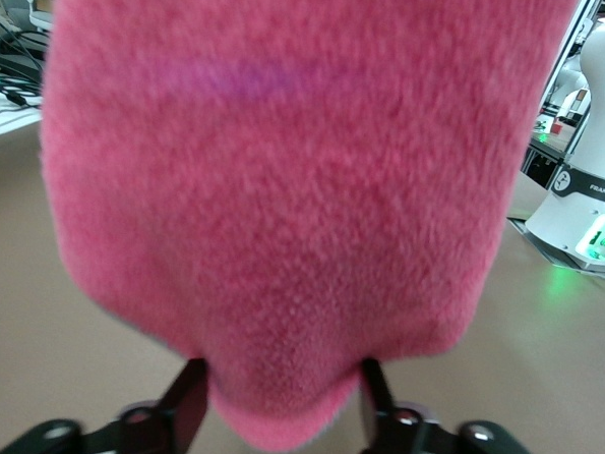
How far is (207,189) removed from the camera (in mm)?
100

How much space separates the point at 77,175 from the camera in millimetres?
105

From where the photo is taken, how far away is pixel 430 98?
9.0cm

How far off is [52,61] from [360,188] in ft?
0.263

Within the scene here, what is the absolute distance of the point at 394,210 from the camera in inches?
3.96

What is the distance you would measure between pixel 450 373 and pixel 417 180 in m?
0.340

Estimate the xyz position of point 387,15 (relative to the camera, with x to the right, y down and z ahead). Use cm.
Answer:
(1.8, -4.5, 8.3)

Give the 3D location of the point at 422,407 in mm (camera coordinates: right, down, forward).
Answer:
(102, 154, 331)

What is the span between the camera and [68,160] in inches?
4.09

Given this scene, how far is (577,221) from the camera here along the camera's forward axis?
0.682 metres

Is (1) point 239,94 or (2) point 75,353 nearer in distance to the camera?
(1) point 239,94

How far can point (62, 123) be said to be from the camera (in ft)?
0.328

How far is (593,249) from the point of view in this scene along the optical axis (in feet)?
2.182

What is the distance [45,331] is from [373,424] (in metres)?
0.304

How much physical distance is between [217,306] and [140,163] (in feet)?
0.153

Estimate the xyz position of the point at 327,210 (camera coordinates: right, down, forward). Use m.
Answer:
(0.006, -0.004, 0.100)

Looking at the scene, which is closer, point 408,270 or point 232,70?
point 232,70

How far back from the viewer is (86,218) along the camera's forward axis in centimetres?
11.1

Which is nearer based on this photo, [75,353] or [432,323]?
[432,323]

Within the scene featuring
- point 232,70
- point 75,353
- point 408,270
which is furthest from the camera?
point 75,353

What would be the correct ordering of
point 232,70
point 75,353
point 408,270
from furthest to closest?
point 75,353
point 408,270
point 232,70

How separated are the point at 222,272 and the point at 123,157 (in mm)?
40
